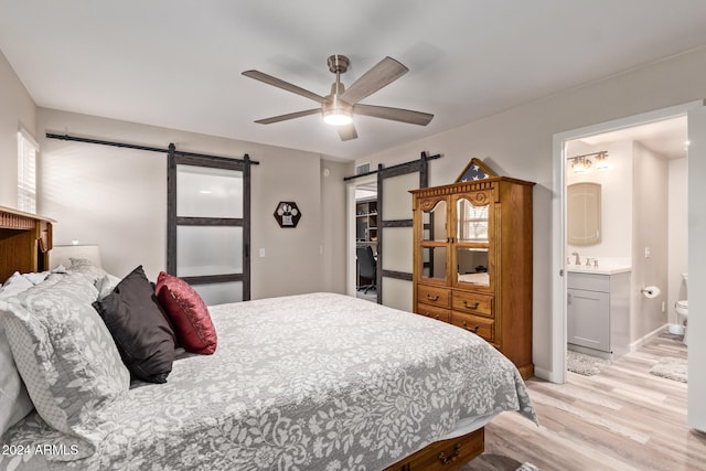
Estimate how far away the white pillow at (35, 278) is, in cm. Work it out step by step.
Endpoints: (22, 275), (48, 273)
True size ≈ 12.6 cm
Size in pixels = sqrt((48 - 22)^2 + (275 - 273)^2) = 26 px
Focal length ≈ 340 px
Depth = focal length * true size / size in pixels = 340 * 12.6 / 26 = 164.8 cm
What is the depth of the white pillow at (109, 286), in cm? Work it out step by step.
Endpoints: (98, 295), (120, 279)
True size ≈ 14.7 cm
Size in pixels = sqrt((120 - 98)^2 + (295 - 279)^2) = 27 px
Depth = focal length * true size / size in pixels = 340 * 14.7 / 27 = 185.1 cm
